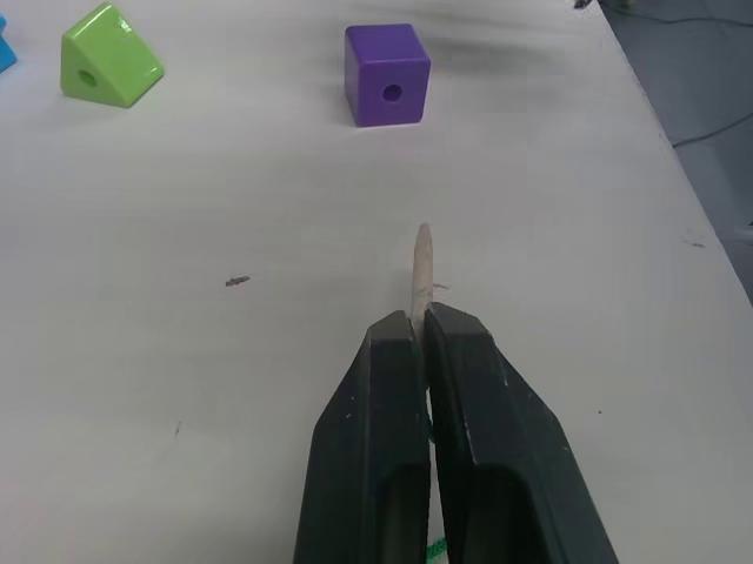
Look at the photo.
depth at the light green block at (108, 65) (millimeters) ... 184
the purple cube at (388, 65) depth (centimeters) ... 17.4
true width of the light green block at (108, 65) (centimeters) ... 4.0
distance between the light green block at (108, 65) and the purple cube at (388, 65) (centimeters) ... 11.2
